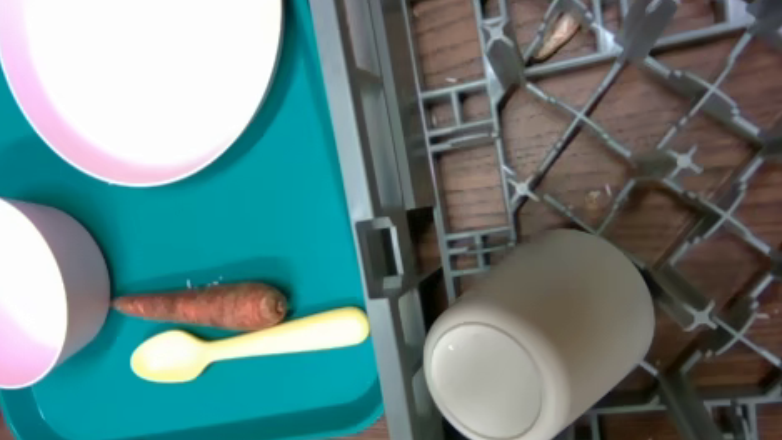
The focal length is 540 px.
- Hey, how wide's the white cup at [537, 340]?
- 5.8 centimeters
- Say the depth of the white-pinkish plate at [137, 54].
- 31.4 centimeters
